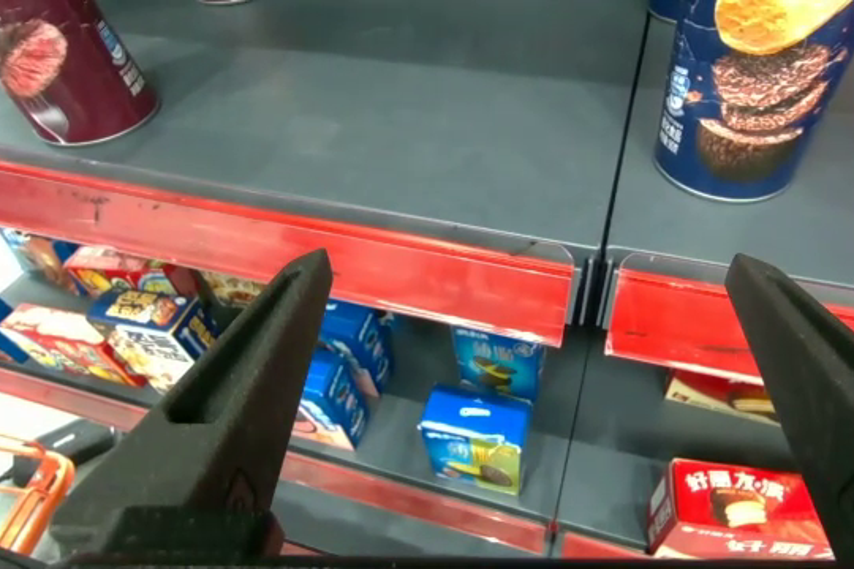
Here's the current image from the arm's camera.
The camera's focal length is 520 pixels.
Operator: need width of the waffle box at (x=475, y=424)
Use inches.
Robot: 3.7 in.
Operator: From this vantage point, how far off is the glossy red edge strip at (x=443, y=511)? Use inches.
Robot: 20.8 in.
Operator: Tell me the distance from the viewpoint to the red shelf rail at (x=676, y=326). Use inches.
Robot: 8.5 in.
